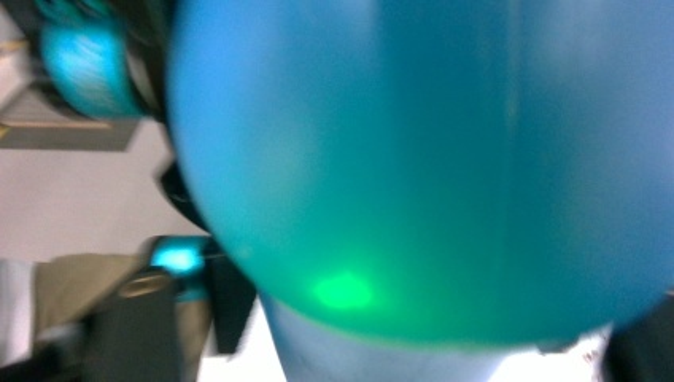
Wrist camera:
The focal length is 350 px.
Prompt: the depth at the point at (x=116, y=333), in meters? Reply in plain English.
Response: The point at (x=116, y=333) lies at roughly 0.063 m from the camera.

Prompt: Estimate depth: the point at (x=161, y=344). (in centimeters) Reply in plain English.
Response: The z-distance from the camera to the point at (x=161, y=344) is 6.1 cm.

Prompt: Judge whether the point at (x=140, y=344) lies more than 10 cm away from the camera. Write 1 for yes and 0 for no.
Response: 0

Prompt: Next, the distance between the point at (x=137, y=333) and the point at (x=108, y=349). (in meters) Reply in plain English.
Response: As the crow flies, the point at (x=137, y=333) to the point at (x=108, y=349) is 0.005 m.

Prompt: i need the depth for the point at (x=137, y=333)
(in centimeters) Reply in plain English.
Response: The z-distance from the camera to the point at (x=137, y=333) is 6.3 cm.

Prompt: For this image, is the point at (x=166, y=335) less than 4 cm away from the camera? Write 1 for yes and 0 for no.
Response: 0

